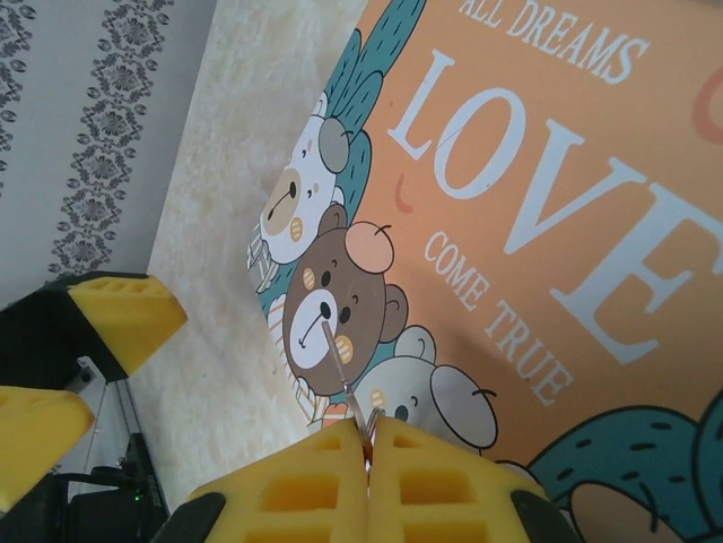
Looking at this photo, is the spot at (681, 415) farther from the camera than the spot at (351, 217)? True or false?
false
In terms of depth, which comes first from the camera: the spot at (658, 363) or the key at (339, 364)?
the spot at (658, 363)
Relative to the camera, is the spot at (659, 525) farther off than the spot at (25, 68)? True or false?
false
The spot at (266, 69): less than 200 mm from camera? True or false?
false
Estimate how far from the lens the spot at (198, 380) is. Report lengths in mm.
394 mm
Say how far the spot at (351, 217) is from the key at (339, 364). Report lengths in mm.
42 mm
